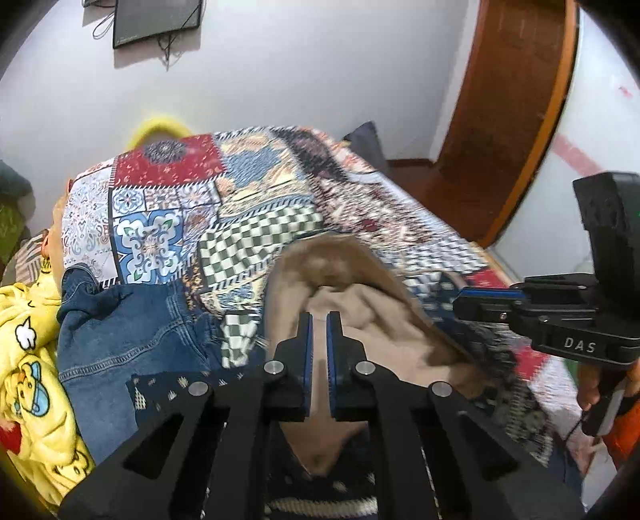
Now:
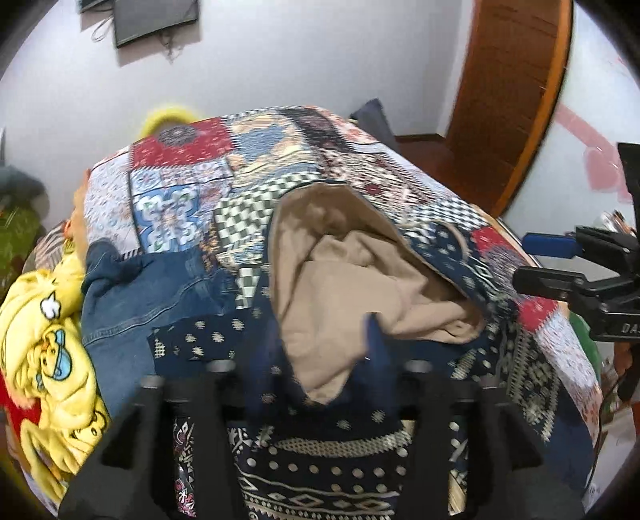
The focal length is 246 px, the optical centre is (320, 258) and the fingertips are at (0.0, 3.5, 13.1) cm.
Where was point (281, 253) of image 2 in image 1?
[279, 312]
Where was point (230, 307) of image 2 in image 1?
[215, 360]
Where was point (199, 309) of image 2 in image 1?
[181, 355]
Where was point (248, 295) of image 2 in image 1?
[235, 346]
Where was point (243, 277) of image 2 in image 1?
[229, 325]
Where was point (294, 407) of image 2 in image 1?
[291, 477]
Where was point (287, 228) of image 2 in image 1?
[286, 284]
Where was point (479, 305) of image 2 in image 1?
[482, 365]
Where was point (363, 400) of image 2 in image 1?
[358, 467]
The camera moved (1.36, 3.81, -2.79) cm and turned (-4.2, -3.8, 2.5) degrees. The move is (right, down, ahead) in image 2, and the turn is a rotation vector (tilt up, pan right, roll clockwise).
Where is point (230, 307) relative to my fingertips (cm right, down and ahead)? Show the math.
In image 1: (215, 360)
Lens distortion: too large to triangulate
Depth by eye ≈ 28.2 cm
Right of the camera ≈ -11.0 cm
Down from the camera ≈ 6.0 cm
Offset = (right, down, depth) - fingertips = (-11.0, 6.0, 28.2) - (0.0, 3.5, 13.1) = (-11.0, 2.5, 15.1) cm
Would the fingertips close on that exact spot? no
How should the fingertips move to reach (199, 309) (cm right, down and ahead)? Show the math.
In image 1: (181, 355)
Lens distortion: too large to triangulate
Depth by eye ≈ 28.6 cm
Right of the camera ≈ -15.7 cm
Down from the camera ≈ 6.6 cm
Offset = (right, down, depth) - fingertips = (-15.7, 6.6, 28.6) - (0.0, 3.5, 13.1) = (-15.7, 3.1, 15.5) cm
Would the fingertips close on that exact spot? no
